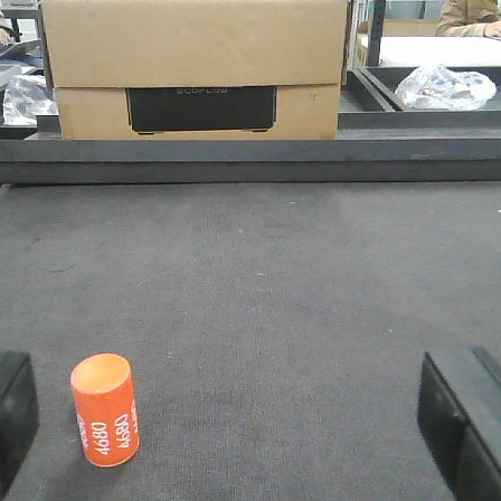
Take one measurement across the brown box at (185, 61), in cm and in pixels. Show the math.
True size ≈ 45.7 cm
Edge pixels: (49, 61), (342, 61)
Apparent size = 342 − 49 = 293 px
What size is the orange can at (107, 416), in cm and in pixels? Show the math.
True size ≈ 8.8 cm
Edge pixels: (97, 354), (115, 464)
Apparent size = √((115 − 97)² + (464 − 354)²) = 111 px
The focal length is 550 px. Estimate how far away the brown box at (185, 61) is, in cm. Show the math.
Distance = focal length × true size ÷ apparent size = 550 × 45.7 ÷ 293 = 85.8 cm
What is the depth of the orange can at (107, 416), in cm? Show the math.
Distance = focal length × true size ÷ apparent size = 550 × 8.8 ÷ 111 = 43.6 cm
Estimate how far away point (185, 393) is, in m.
0.52
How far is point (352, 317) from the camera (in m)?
0.62
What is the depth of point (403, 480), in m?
0.44
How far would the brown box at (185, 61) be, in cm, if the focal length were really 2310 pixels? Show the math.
Distance = focal length × true size ÷ apparent size = 2310 × 45.7 ÷ 293 = 360.3 cm
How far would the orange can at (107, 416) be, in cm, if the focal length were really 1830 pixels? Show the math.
Distance = focal length × true size ÷ apparent size = 1830 × 8.8 ÷ 111 = 145.1 cm
